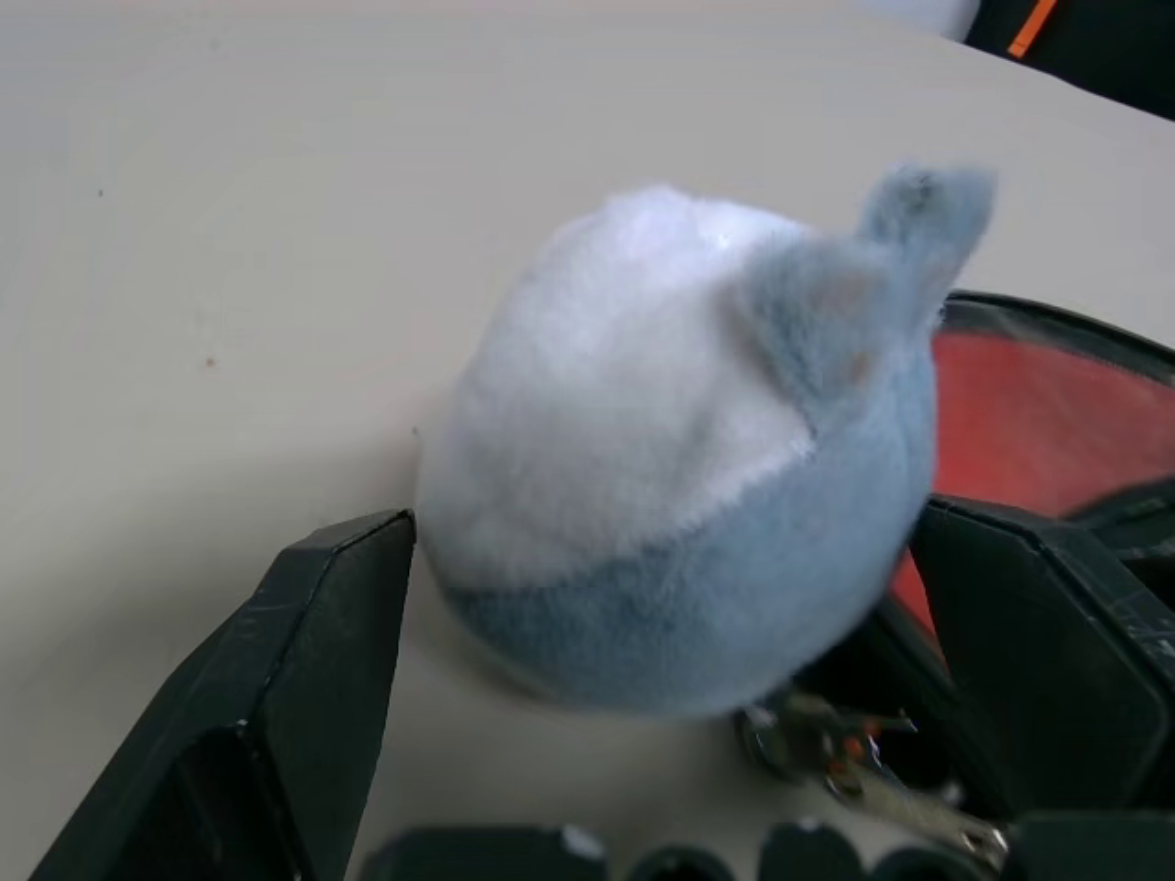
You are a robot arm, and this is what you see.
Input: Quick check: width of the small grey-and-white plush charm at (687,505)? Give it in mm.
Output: 61
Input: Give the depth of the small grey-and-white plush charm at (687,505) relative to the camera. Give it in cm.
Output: 7.0
